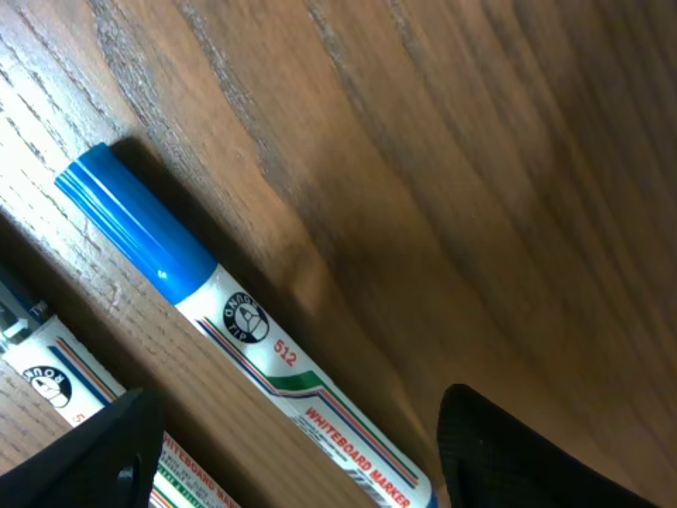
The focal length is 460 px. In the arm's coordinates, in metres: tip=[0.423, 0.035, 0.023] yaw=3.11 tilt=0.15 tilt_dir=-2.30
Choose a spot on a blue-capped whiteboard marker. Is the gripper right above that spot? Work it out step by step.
Blue-capped whiteboard marker: pixel (98, 182)
Going straight down, the gripper lands at: (288, 366)
Offset right in the picture ≈ -0.040 m
Offset up in the picture ≈ 0.046 m
Picture right, in the arm's axes = (cos(yaw), sin(yaw)) = (cos(3.11), sin(3.11)) = (-1.000, 0.032)
Picture up, in the arm's axes = (-sin(yaw), cos(yaw)) = (-0.032, -1.000)
Move = offset right × picture right + offset up × picture up = -0.040 × (-1.000, 0.032) + 0.046 × (-0.032, -1.000) = (0.039, -0.047) m
New position = tip + move = (0.423, 0.035) + (0.039, -0.047) = (0.462, -0.012) m
Length of the move = √(0.039² + (-0.047)²) = 0.061 m
Lined up (within 0.02 m)? 0.061 ≥ 0.02, so no
